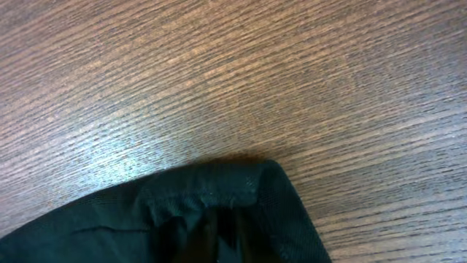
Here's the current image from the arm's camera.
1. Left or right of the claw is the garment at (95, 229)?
Left.
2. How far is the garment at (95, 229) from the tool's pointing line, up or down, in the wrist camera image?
0.9 inches down.
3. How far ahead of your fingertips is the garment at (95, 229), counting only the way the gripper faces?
0.6 inches.
